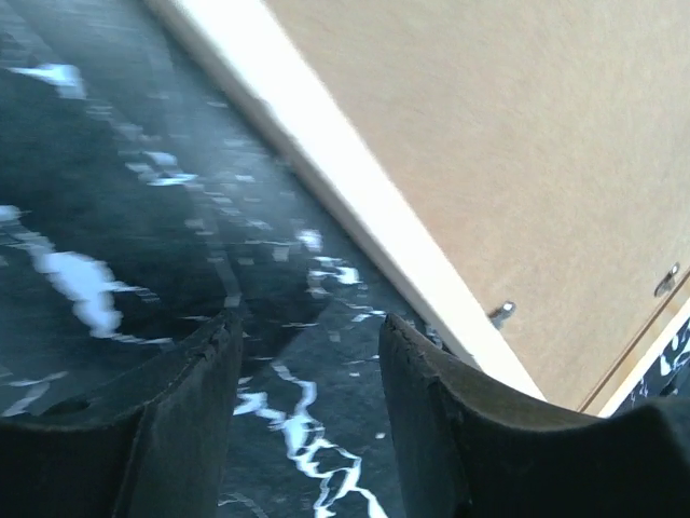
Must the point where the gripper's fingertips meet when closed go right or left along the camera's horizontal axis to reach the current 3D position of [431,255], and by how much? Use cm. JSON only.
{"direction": "right", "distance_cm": 4.1}

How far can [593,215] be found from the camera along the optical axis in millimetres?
215

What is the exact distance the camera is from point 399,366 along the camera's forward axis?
0.113m

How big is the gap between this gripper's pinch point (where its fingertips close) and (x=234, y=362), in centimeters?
2.7

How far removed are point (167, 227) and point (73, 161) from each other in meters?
0.029

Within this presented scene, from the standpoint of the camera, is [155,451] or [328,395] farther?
[328,395]

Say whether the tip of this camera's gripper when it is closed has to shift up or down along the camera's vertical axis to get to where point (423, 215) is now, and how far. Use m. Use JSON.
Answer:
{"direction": "up", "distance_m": 0.034}

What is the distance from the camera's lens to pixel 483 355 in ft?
0.622

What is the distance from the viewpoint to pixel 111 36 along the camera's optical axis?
107mm

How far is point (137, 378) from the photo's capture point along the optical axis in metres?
0.087

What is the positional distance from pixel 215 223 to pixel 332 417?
95 millimetres

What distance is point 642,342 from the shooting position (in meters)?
0.282

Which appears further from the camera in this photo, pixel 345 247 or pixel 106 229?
pixel 345 247

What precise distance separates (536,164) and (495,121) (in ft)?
0.099

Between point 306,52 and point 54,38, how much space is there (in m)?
0.060

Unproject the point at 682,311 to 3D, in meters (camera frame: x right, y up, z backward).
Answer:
(0.203, -0.032, -0.291)

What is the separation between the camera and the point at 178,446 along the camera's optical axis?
0.081m

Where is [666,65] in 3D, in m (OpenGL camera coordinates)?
(0.138, 0.083, -0.208)

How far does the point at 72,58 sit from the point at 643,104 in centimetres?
21.8

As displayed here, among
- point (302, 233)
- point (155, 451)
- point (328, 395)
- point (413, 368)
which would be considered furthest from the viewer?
point (328, 395)

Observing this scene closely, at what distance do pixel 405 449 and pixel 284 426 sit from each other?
7.9cm

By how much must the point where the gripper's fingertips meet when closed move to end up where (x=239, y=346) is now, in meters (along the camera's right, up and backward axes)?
(-0.021, -0.009, 0.004)

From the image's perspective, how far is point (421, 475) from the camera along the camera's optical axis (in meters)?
0.092

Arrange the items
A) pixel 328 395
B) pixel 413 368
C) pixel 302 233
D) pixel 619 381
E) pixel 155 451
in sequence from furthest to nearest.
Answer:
1. pixel 619 381
2. pixel 328 395
3. pixel 302 233
4. pixel 413 368
5. pixel 155 451

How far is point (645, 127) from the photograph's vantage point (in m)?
0.214

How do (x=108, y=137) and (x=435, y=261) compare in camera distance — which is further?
(x=435, y=261)

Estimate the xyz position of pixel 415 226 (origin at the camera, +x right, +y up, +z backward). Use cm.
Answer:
(2.2, 1.0, -15.0)
